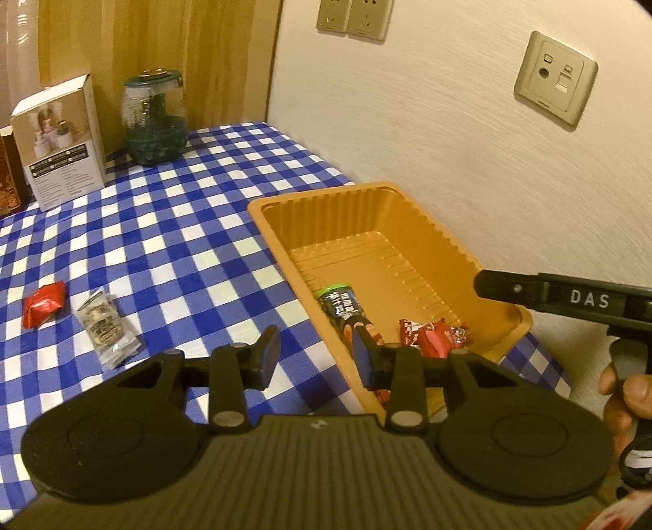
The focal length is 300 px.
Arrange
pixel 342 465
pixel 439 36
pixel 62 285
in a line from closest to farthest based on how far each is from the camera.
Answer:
pixel 342 465
pixel 62 285
pixel 439 36

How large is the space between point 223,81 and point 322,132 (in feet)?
0.829

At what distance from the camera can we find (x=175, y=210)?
399 mm

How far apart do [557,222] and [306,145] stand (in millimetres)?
487

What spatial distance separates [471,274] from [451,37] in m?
0.301

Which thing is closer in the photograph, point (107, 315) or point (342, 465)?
point (342, 465)

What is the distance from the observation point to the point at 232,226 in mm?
392

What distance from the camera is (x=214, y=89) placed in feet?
1.826

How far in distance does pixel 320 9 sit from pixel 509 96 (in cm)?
37.9

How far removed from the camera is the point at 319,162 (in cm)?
55.2

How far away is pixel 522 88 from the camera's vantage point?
0.242 metres

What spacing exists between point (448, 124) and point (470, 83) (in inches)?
2.62

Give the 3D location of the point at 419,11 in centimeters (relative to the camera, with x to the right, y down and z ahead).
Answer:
(14.1, -33.7, 29.8)

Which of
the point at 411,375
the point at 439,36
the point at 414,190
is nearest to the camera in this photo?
the point at 411,375

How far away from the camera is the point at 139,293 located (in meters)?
0.292

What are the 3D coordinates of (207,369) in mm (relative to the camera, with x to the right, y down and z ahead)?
(-35, 36, 88)

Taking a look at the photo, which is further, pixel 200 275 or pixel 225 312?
pixel 200 275

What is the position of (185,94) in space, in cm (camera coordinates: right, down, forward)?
(-27.3, -33.7, 52.3)

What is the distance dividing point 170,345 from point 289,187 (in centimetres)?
31.0

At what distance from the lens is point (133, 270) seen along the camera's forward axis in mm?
312

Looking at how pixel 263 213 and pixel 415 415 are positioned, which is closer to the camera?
pixel 415 415

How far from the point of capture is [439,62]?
31.6cm

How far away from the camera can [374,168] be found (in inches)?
18.84
